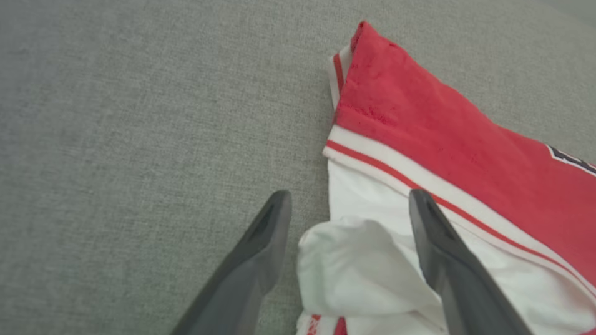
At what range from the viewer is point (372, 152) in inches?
5.89

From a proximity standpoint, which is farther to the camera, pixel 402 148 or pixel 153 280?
pixel 402 148

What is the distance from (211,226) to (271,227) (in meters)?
0.058

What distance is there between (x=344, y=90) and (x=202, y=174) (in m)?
0.079

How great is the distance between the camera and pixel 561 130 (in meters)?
0.207

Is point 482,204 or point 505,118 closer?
point 482,204

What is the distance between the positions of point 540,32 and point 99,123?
0.374 m

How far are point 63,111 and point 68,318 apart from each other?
87mm

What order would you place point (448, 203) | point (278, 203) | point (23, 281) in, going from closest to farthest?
point (278, 203), point (23, 281), point (448, 203)

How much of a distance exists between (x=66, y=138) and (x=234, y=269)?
0.371 ft

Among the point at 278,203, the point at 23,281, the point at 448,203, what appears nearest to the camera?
the point at 278,203

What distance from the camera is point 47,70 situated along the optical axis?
153 mm

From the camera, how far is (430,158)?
6.06 inches

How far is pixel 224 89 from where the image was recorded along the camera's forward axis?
6.50 inches

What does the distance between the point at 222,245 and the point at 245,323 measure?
0.067 meters

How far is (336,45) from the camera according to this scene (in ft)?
0.643

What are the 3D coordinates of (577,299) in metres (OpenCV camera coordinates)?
(0.138, 0.066, 0.128)

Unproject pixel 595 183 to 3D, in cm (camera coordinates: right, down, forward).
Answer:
(19.8, 1.0, 17.5)

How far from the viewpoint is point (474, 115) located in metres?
0.167

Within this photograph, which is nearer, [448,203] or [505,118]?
[448,203]

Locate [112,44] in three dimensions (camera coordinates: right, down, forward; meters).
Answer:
(-0.093, -0.062, 0.166)

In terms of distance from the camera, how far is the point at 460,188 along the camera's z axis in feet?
0.499

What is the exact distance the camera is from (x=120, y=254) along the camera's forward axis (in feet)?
0.410
